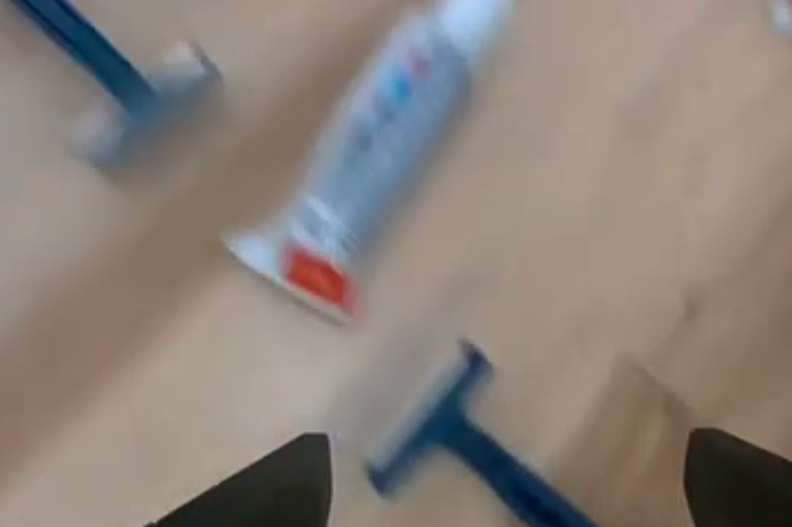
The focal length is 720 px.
Is the arm lined up on the thin dark-blue plastic razor @ (548, 506), give or take 2 cm?
[a] No
[b] Yes
-> a
how far is the thin dark-blue plastic razor @ (548, 506) in front of gripper along the direction its pointing
[a] 7.6 cm
[b] 3.7 cm
[c] 2.5 cm
[d] 5.3 cm
-> d
